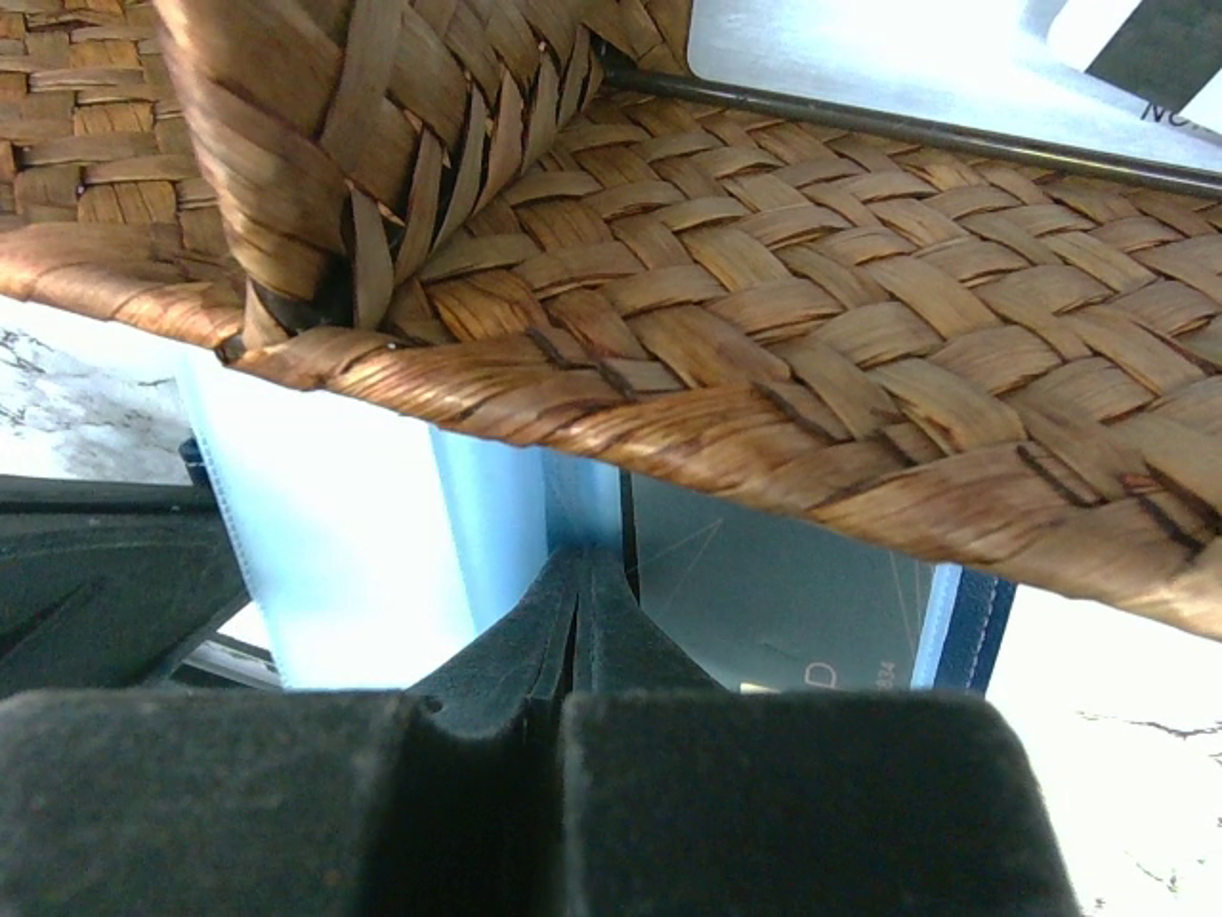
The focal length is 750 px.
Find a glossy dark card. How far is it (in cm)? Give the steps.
Location: (781, 593)
Endpoints: (639, 568), (916, 647)
Size in pixels = √((916 - 639)² + (647 - 568)²) = 288 px
Physical size ≈ 5.2 cm
Depth = focal length · physical size / size in pixels = 750 · 5.2 / 288 = 13.5 cm
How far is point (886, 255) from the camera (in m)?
0.07
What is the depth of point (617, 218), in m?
0.08
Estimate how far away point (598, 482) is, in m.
0.14
